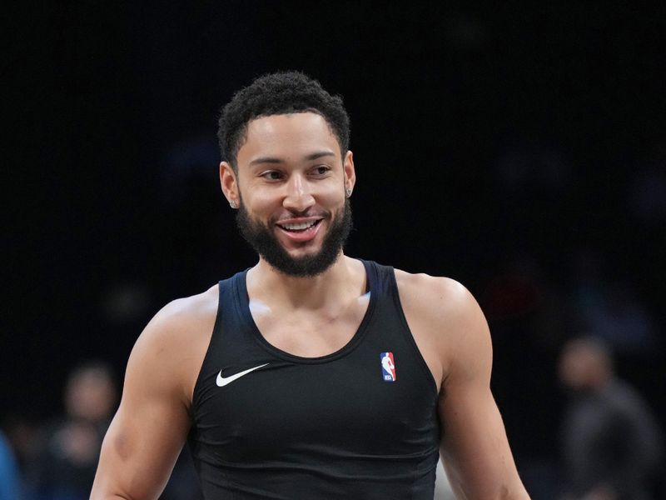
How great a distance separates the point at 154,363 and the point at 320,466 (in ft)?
1.73

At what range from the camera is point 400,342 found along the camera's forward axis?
229 inches

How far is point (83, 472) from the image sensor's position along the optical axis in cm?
1352

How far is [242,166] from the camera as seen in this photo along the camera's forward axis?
5.94 meters

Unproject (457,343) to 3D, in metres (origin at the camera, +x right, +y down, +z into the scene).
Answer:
(0.32, 0.24, 5.89)

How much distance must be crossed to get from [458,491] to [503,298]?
1014 centimetres

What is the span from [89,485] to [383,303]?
7.84m

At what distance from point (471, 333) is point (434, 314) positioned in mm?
112

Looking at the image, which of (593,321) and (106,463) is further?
(593,321)

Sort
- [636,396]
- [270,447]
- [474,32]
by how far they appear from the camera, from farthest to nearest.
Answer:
[474,32]
[636,396]
[270,447]

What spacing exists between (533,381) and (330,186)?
1012cm

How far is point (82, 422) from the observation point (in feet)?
45.3

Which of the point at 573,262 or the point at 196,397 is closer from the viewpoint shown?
the point at 196,397

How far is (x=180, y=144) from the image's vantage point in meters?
17.6

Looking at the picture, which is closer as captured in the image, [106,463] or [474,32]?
[106,463]

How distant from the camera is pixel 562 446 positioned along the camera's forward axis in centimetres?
1524

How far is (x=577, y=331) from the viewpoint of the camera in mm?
15844

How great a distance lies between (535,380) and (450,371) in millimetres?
9950

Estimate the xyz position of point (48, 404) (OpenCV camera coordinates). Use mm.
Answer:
(-1984, 1078, 16219)

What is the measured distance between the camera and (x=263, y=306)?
6.02 m

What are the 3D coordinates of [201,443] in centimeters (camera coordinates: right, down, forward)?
(-33, 49, 588)

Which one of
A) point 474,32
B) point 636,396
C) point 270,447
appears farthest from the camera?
point 474,32

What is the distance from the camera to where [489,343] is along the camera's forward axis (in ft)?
19.9
